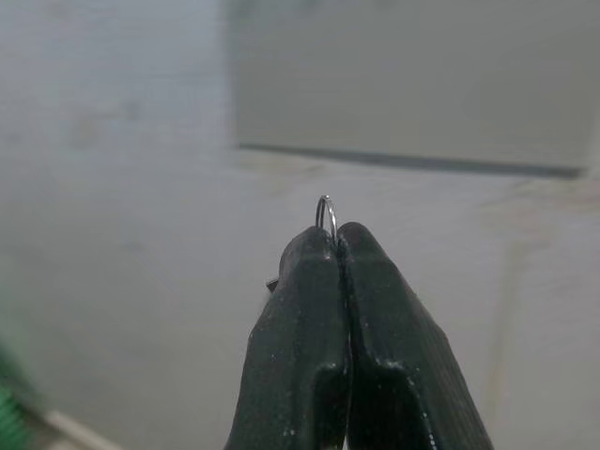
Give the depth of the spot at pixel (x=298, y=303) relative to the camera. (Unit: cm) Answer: 6.5 centimetres.
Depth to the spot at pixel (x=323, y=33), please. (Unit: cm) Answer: 29.5 centimetres.
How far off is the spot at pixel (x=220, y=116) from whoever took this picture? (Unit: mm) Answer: 369 millimetres.
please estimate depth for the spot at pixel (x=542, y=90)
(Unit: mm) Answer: 249 millimetres.
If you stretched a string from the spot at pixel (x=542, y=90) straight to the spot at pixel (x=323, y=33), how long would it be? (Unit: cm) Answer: 16.1 centimetres.
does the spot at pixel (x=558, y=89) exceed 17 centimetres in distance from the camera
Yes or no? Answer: Yes.
